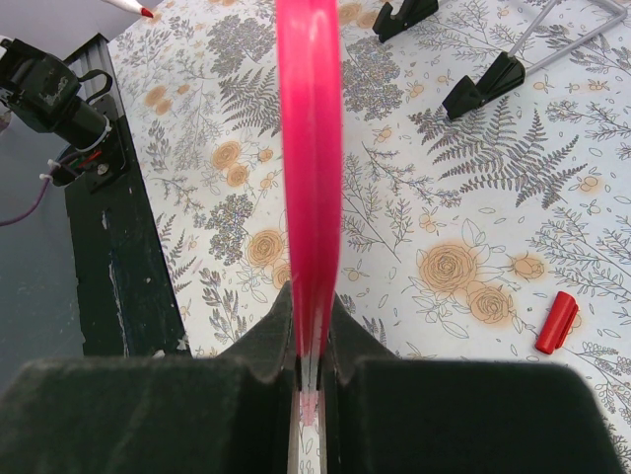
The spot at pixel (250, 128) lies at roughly 46 centimeters from the camera.
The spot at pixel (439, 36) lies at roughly 41 centimeters from the camera.
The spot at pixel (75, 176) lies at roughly 57 centimeters from the camera.
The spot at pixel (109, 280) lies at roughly 45 centimeters from the camera.
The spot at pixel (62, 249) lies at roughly 51 centimeters from the camera.
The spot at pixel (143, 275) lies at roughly 43 centimeters from the camera.
